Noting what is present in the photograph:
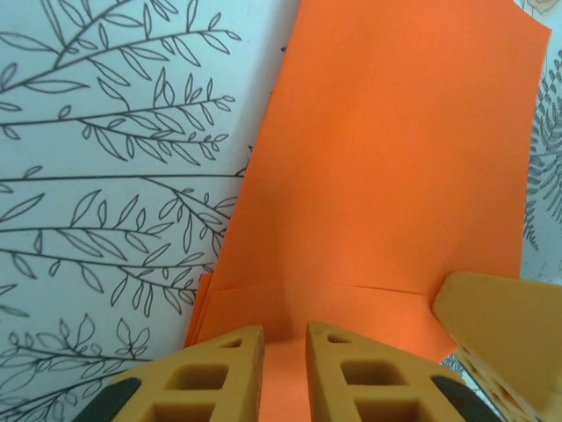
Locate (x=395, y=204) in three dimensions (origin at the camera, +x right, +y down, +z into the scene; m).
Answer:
(0.035, -0.002, 0.102)

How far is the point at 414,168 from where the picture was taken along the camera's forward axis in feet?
0.339

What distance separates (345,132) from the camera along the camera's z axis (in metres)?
0.090

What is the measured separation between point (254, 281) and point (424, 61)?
0.078m

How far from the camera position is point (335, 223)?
0.306 feet

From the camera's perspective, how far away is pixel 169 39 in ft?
0.218

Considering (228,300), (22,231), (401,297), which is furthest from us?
(401,297)

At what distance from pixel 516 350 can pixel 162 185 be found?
9.5 centimetres

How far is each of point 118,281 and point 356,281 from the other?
0.063 metres

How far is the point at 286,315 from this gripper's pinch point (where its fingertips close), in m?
0.008

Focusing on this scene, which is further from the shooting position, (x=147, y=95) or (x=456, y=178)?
(x=456, y=178)

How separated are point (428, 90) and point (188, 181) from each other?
75mm

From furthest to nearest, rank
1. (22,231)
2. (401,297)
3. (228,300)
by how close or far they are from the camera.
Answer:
(401,297) → (228,300) → (22,231)

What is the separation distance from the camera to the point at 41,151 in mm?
60

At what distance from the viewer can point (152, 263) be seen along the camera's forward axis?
2.95 inches

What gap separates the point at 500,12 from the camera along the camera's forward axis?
11.0cm

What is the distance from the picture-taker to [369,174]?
96mm

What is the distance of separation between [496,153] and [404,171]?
43 mm

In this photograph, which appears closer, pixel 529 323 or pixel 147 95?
pixel 147 95

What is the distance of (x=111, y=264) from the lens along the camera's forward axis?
0.232 feet

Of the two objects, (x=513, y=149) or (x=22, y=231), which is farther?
(x=513, y=149)

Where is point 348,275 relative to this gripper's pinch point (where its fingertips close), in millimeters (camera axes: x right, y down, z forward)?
(18, -17, 5)

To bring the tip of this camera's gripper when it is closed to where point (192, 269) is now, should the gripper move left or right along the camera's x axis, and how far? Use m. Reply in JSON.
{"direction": "left", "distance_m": 0.022}

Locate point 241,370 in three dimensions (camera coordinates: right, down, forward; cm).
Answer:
(-0.7, 3.1, 6.7)

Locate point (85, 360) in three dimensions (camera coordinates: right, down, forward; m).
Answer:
(-0.041, 0.031, 0.072)

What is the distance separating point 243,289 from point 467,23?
0.336ft

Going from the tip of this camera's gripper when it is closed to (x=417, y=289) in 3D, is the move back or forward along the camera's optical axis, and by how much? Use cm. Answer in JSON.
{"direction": "forward", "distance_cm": 1.8}
